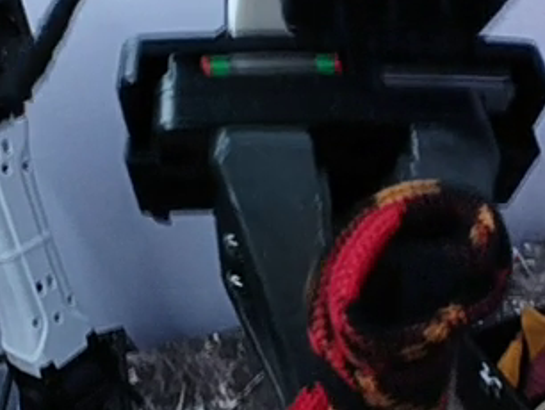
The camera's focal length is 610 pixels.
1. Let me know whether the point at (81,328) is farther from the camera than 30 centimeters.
yes
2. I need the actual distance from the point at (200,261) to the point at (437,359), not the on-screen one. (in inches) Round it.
25 inches
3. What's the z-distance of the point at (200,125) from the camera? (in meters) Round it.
0.12 meters
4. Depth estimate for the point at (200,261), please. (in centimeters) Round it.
72 centimeters
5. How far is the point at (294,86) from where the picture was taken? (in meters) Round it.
0.12 meters
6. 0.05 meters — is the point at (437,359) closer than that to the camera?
no
